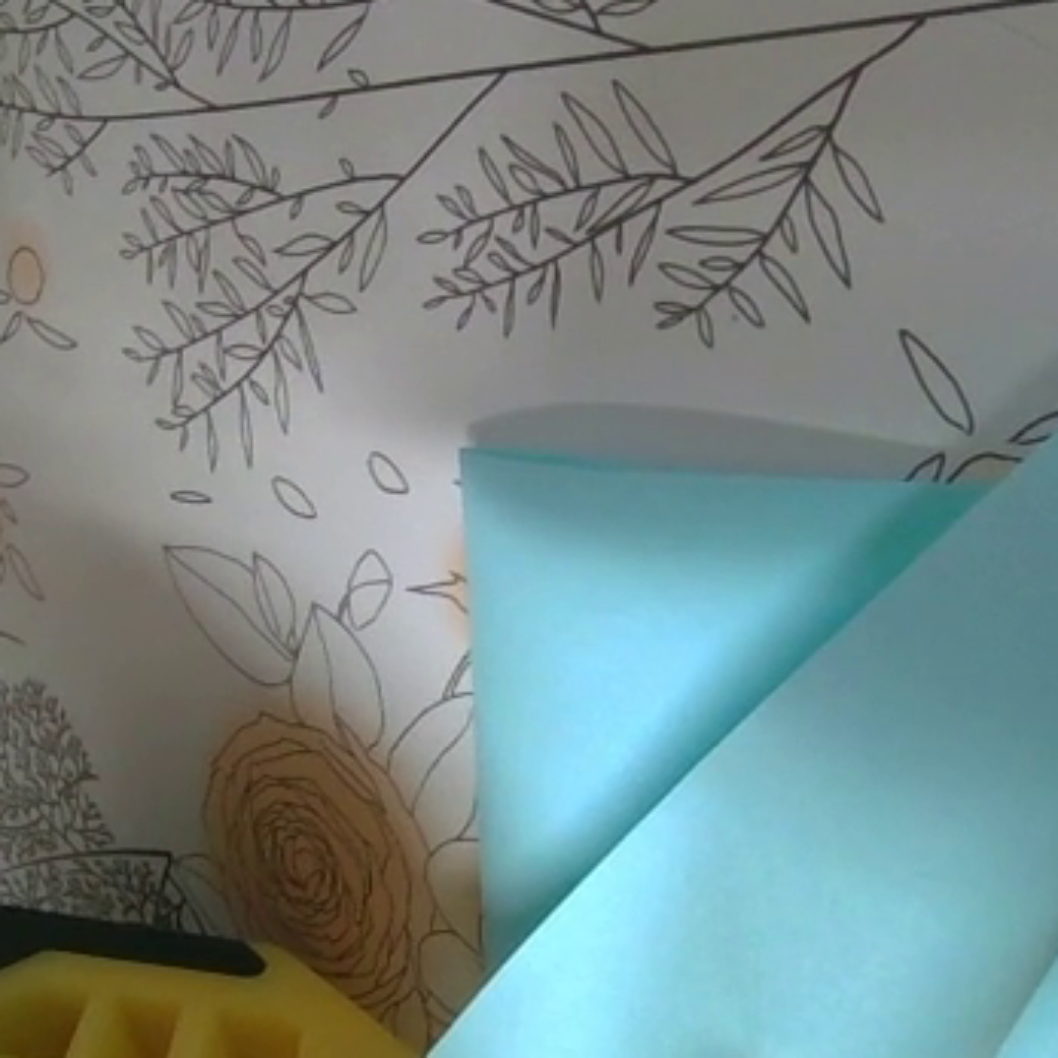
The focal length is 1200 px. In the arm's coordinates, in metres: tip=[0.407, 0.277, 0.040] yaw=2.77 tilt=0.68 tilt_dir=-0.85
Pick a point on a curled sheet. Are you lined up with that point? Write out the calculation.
Curled sheet: pixel (833, 745)
Spot straight below the gripper: (679, 809)
Gap right in the image ≈ 0.016 m
Gap up in the image ≈ 0.009 m
Image right, in the arm's axes = (cos(yaw), sin(yaw)) = (cos(2.77), sin(2.77)) = (-0.932, 0.363)
Image up, in the arm's axes = (-sin(yaw), cos(yaw)) = (-0.363, -0.932)
Move = gap right * image right + gap up * image up = 0.016 * (-0.932, 0.363) + 0.009 * (-0.363, -0.932) = (-0.018, -0.003) m
New position = tip + move = (0.407, 0.277) + (-0.018, -0.003) = (0.389, 0.274) m
Distance to move = sqrt((-0.018)^2 + (-0.003)^2) = 0.018 m
Lined up (within 0.02 m)? 0.018 < 0.02, so yes
